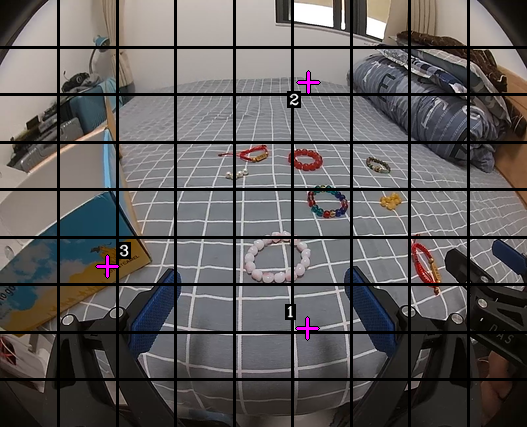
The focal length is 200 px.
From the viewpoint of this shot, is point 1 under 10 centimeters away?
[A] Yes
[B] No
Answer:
B
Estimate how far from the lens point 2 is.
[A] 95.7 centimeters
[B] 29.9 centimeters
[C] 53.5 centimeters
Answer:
A
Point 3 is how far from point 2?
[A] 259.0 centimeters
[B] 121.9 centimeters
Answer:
B
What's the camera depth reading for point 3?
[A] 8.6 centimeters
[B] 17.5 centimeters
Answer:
B
